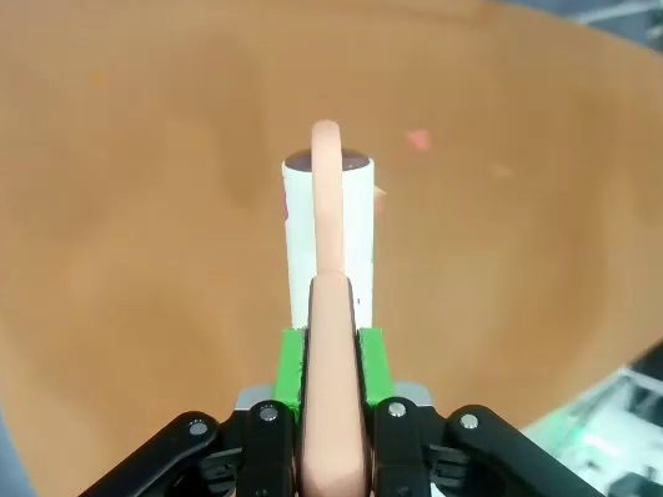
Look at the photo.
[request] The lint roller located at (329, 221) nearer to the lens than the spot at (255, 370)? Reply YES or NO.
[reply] YES.
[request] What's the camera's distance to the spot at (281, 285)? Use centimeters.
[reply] Approx. 41.7 cm.
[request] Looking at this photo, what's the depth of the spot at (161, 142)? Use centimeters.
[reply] Approx. 35.6 cm.
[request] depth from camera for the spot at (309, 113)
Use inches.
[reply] Approx. 16.0 in.
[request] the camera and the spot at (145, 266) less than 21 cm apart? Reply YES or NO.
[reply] NO.
